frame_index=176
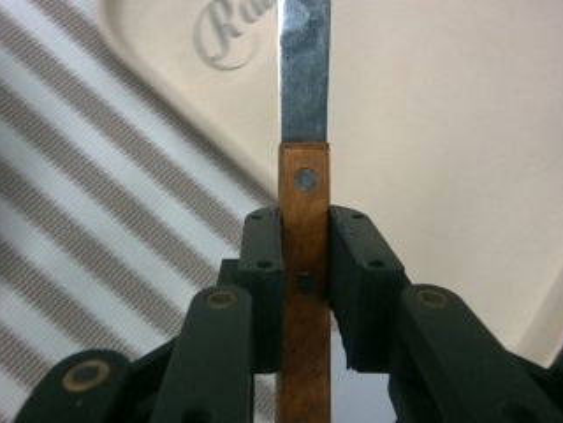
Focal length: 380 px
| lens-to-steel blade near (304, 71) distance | 9.0 centimeters |
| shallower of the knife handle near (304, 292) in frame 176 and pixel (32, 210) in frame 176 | The knife handle near (304, 292) in frame 176 |
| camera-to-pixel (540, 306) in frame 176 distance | 19.7 centimeters |
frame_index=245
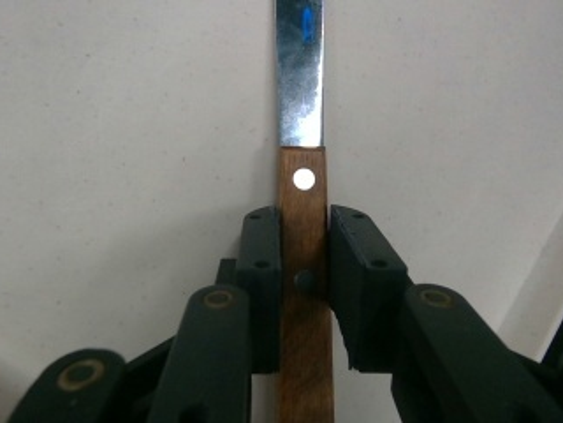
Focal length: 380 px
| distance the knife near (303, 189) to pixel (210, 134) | 3.5 centimeters |
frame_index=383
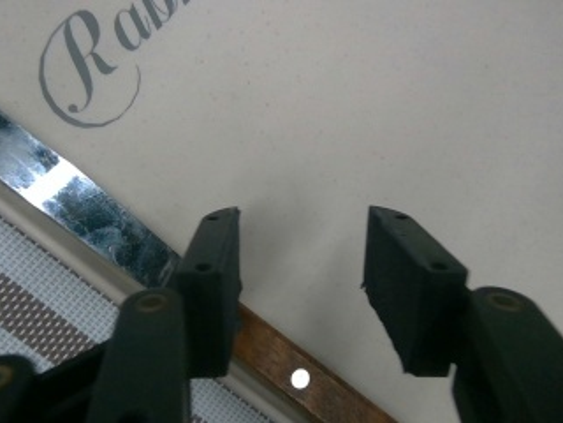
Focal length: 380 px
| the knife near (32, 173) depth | 10.9 centimeters |
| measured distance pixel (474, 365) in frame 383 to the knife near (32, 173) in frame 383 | 12.0 centimeters |
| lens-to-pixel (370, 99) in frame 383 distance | 14.7 centimeters |
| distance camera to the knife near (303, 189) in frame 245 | 9.3 centimeters |
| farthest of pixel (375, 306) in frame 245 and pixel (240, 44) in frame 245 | Pixel (240, 44) in frame 245 |
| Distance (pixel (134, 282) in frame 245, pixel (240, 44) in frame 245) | 7.5 centimeters |
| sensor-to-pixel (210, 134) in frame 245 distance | 11.0 centimeters |
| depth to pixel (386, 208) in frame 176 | 18.5 centimeters |
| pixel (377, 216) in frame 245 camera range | 12.8 centimeters |
